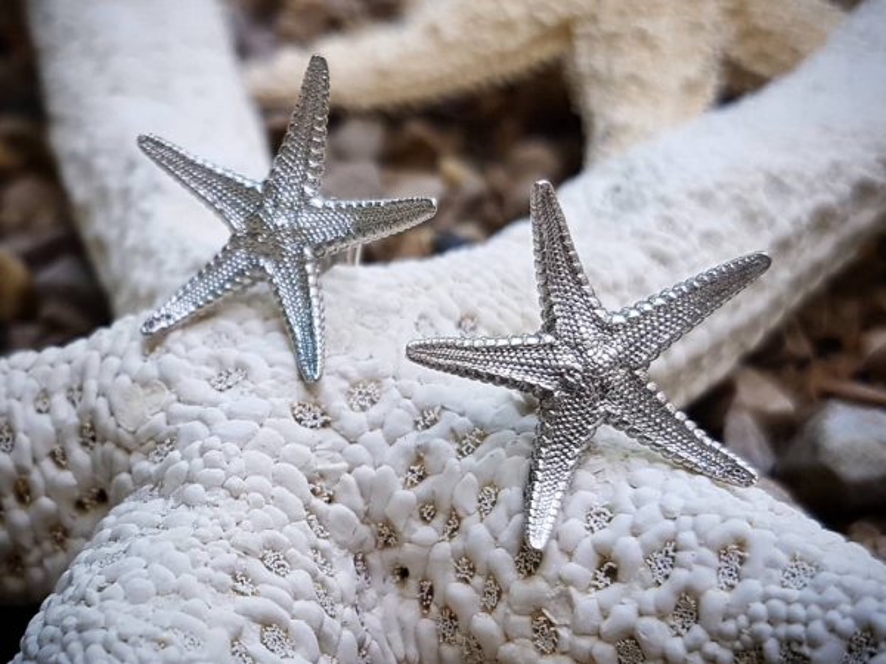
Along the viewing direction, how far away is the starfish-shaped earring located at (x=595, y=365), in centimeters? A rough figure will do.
Roughly 8cm from the viewpoint.
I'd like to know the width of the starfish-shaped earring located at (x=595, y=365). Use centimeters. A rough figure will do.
2cm or so.
